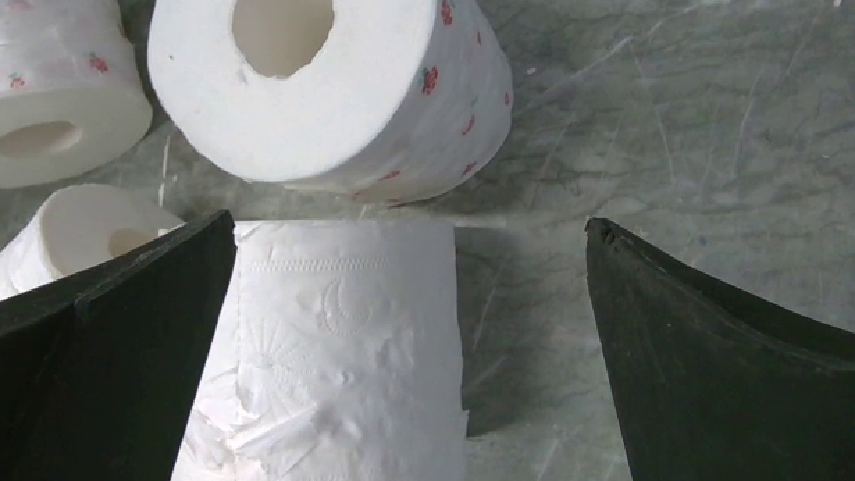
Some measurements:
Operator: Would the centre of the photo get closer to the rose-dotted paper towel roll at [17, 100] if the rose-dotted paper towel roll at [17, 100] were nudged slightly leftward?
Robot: no
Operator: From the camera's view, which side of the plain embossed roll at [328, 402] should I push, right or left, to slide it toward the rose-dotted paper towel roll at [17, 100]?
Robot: right
